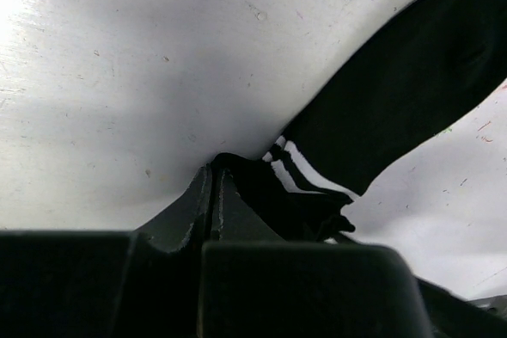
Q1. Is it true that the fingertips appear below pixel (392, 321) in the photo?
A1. No

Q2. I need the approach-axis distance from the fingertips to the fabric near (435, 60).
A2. 4.3 cm

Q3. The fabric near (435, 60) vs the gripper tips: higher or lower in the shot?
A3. Higher

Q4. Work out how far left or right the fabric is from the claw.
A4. Right: 9.9 cm

